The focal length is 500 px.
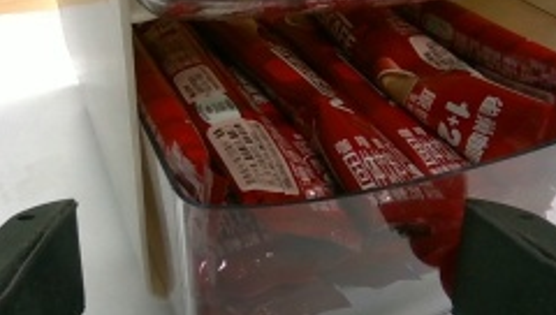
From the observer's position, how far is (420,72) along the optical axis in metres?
0.14

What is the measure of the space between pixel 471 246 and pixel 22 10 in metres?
0.32

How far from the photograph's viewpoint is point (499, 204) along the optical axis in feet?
0.31

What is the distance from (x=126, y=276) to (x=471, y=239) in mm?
116

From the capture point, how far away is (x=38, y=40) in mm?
282

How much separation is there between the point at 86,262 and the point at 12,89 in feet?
0.40

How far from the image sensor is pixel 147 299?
0.525 feet

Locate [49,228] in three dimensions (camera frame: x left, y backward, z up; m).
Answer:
(0.039, -0.082, -0.012)

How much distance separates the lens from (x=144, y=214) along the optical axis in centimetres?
9.8

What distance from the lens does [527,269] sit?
0.08 meters

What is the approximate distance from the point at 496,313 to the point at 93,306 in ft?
0.40

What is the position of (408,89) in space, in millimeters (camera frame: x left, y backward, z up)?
(-35, -142, 18)

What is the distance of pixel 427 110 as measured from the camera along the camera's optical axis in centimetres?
13.5

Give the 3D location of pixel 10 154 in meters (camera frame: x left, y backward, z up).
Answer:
(0.116, -0.207, 0.002)

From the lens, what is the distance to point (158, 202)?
9.4 cm

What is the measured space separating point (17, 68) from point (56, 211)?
0.21 metres

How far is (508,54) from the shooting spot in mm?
131
